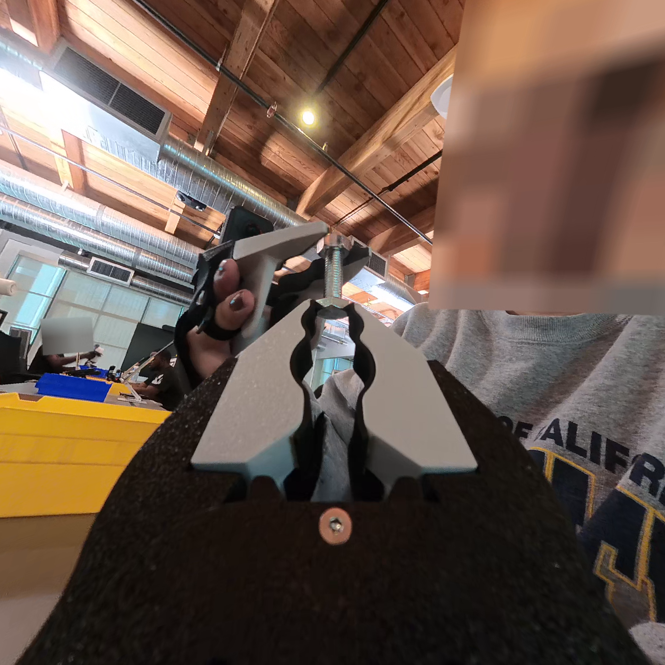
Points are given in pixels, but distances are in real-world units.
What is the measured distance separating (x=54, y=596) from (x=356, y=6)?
295.9cm

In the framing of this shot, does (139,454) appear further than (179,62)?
No

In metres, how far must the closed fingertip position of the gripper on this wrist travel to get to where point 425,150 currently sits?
3.338

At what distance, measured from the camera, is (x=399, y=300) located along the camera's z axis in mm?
4195

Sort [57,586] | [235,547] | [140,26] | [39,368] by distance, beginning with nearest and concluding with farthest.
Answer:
1. [235,547]
2. [57,586]
3. [140,26]
4. [39,368]

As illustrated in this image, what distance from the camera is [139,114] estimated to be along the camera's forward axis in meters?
2.104

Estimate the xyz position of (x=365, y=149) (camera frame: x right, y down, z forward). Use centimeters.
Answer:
(30.6, -170.9, 260.9)

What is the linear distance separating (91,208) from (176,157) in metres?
2.434

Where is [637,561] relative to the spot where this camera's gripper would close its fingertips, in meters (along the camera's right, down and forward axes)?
(0.183, 0.152, 0.015)

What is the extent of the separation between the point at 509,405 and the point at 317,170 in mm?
3561

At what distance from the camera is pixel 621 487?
17.9 centimetres

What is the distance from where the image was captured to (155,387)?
1795 mm

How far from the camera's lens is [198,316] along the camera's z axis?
192 mm

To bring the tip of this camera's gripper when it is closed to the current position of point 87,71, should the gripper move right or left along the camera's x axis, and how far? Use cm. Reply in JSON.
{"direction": "left", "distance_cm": 169.9}

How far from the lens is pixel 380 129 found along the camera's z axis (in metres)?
2.500

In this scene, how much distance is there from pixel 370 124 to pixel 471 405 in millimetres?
3251

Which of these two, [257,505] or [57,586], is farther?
[57,586]

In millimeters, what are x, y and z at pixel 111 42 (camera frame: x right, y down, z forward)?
(-1830, -2404, 2312)

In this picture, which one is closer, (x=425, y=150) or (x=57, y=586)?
(x=57, y=586)

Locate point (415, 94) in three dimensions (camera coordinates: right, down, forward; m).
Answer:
(0.662, -1.898, 2.227)

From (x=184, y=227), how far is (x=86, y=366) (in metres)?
2.802

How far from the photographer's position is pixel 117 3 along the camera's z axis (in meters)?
2.068

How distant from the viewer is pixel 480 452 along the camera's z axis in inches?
2.60

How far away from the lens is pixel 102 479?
31.2cm

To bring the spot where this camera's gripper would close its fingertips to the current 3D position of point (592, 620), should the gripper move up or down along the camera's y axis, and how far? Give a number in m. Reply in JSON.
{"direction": "down", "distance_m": 0.059}

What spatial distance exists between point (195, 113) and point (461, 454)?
12.412ft

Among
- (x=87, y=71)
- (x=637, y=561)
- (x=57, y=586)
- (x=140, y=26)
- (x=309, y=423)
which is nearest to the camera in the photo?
(x=309, y=423)
